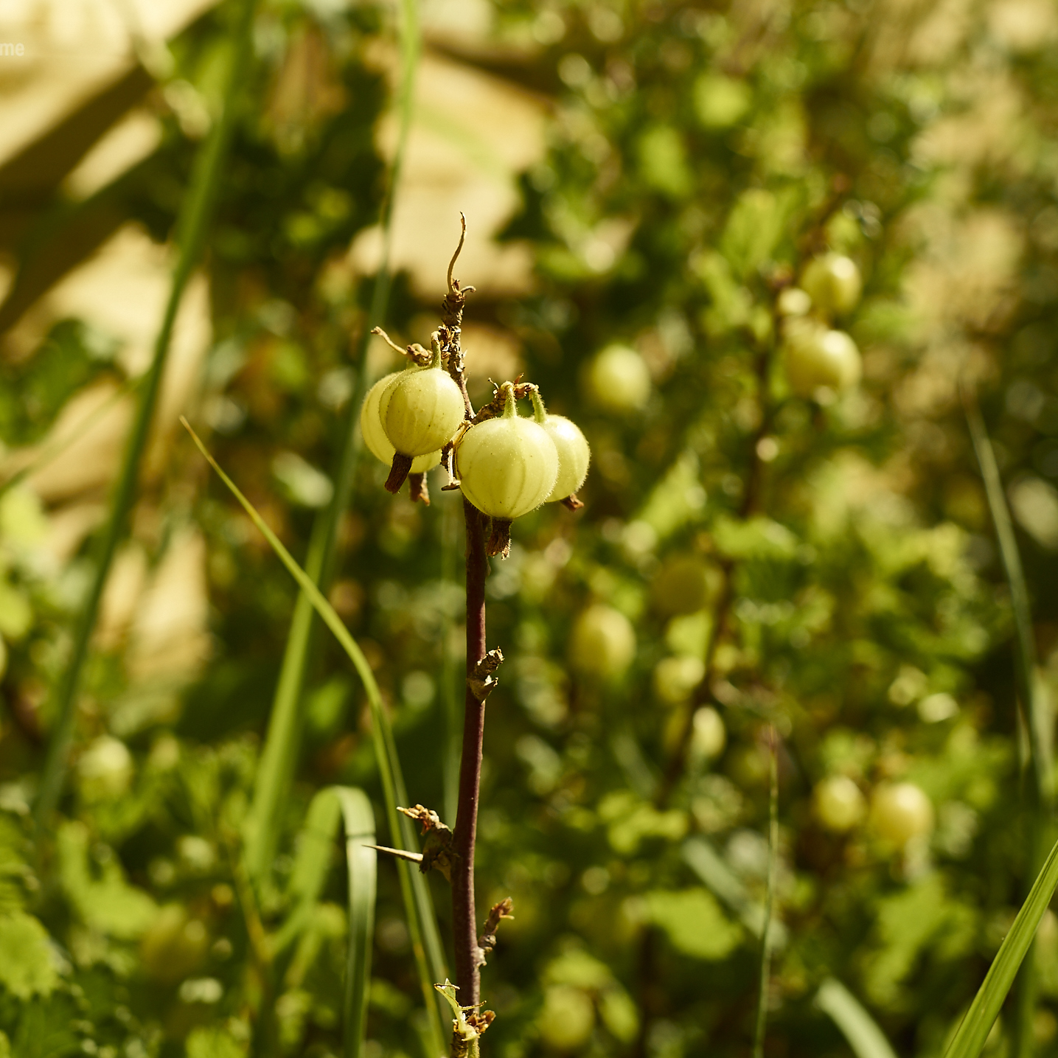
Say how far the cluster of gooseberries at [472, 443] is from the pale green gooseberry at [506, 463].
0.6 cm

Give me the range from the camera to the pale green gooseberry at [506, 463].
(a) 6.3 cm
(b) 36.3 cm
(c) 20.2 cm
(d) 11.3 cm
(c)

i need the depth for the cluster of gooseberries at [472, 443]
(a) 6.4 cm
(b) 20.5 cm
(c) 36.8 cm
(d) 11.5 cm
(b)

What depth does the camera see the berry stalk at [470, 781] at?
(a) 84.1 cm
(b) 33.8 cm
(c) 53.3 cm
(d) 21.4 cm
(d)

